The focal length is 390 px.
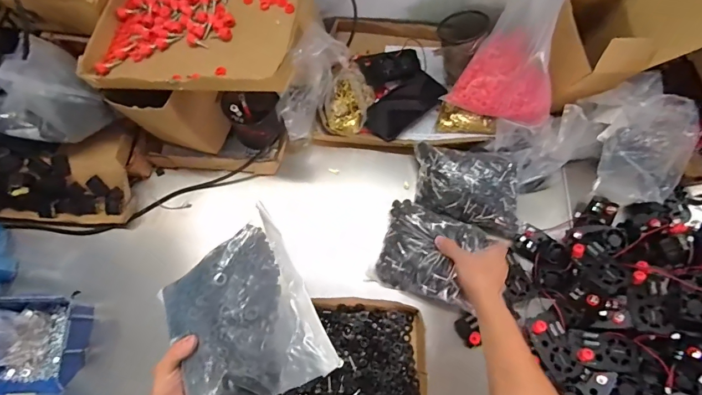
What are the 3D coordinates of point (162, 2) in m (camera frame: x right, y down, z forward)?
(-0.292, -0.300, 0.606)

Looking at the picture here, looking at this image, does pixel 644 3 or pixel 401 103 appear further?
pixel 401 103

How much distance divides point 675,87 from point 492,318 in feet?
2.265

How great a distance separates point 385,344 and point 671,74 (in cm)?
80.0

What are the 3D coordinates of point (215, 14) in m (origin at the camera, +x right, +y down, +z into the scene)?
(-0.205, -0.277, 0.593)

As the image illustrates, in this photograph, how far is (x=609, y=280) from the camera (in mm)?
616

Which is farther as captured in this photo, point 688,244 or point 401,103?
point 401,103

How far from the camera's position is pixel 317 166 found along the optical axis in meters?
0.836

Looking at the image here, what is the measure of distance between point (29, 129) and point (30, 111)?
3.8 centimetres

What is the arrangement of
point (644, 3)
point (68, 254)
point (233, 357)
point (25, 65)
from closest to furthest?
point (233, 357) < point (25, 65) < point (644, 3) < point (68, 254)

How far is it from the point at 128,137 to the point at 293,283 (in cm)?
42.9

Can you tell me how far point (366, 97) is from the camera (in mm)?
722

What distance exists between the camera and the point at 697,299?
1.823 ft

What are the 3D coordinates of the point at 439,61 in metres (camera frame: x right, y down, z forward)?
(0.177, -0.271, 0.783)

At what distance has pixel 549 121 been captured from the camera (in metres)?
0.702

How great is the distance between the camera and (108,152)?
0.656m

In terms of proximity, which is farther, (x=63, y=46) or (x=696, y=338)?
(x=63, y=46)

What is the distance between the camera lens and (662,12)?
0.629 m

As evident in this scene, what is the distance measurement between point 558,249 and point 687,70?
0.477 m

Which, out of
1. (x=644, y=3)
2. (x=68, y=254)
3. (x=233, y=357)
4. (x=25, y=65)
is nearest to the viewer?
(x=233, y=357)

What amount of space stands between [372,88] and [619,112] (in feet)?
1.368

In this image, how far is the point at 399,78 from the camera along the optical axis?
75.9 centimetres

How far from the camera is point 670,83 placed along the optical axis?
814mm
